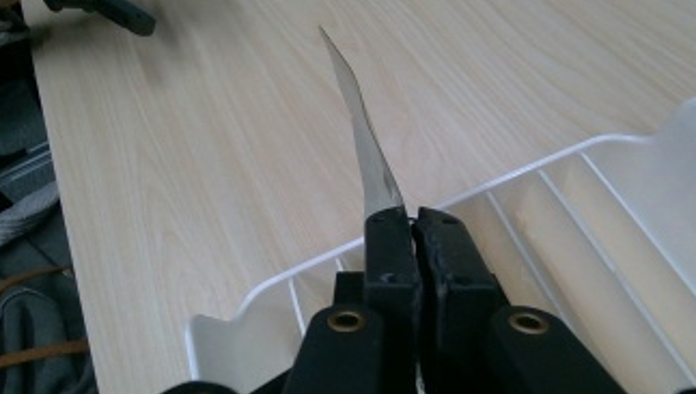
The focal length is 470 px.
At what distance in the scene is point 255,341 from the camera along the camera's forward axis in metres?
0.234

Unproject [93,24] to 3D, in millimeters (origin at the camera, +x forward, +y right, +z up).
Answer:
(477, -253, 172)

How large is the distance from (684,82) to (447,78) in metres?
0.154

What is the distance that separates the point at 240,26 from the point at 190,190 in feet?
0.555

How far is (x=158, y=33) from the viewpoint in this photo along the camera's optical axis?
1.468 feet

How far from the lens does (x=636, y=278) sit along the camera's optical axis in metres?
0.242

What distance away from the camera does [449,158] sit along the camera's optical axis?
309 millimetres

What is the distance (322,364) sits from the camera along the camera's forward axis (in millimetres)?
60

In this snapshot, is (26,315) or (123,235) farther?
(26,315)

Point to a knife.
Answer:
(367, 134)

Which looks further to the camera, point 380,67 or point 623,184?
point 380,67

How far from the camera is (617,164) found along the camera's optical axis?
0.239 m

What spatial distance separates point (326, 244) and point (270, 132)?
0.349 feet

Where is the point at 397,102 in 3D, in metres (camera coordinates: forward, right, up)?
(0.343, 0.036, 0.069)

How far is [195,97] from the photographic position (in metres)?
0.392

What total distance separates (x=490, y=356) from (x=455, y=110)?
11.01 inches

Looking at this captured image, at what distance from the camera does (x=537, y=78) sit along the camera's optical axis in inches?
12.81

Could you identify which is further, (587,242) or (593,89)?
(593,89)
